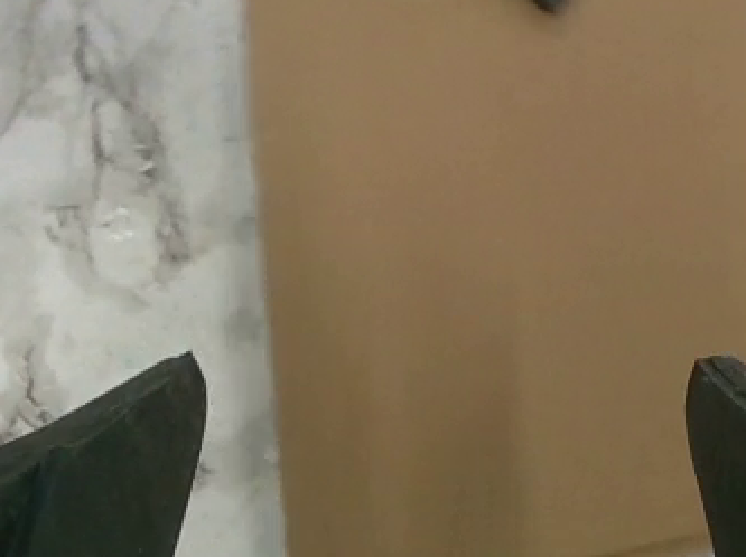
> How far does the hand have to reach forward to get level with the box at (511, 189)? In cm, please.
9.7
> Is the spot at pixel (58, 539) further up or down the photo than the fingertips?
down
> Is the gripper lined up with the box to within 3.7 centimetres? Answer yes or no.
no
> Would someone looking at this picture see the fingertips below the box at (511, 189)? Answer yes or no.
yes
